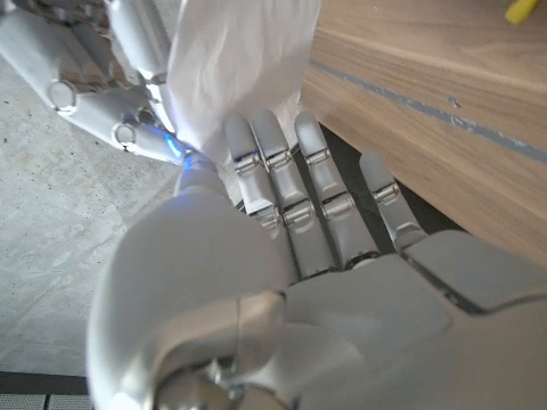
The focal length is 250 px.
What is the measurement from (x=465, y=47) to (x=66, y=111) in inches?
14.10

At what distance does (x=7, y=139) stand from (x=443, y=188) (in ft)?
3.412

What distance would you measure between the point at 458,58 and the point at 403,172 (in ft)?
1.036

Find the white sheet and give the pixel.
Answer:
(235, 63)

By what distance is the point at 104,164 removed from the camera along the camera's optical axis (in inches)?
31.79

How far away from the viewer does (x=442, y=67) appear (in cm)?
31.0

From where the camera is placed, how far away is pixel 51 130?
717 millimetres

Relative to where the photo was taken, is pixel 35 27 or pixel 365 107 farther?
pixel 365 107

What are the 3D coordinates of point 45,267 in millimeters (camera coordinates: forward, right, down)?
(902, -775, 196)

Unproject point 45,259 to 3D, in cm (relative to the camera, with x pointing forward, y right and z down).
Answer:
(88.8, -76.2, 16.8)

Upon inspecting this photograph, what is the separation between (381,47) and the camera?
0.384 m

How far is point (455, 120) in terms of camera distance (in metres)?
0.345

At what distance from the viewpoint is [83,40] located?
6.38 inches

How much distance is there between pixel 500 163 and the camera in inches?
12.62

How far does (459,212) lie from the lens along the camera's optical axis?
477 millimetres

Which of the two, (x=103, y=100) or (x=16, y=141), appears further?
(x=16, y=141)

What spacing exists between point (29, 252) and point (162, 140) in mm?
1034

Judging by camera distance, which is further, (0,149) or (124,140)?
(0,149)
